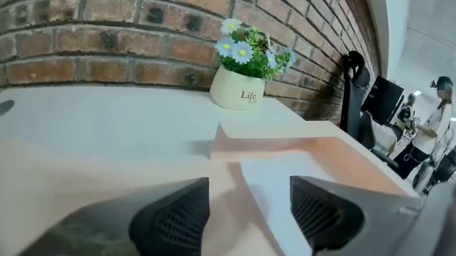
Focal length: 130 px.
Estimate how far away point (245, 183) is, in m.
0.133
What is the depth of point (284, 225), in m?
0.100
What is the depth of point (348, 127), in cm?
51.8
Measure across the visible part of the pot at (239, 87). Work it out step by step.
Real size ≈ 11.5 cm
Edges: (212, 83), (261, 99)
Apparent size = √((261 − 212)² + (99 − 83)²) = 52 px
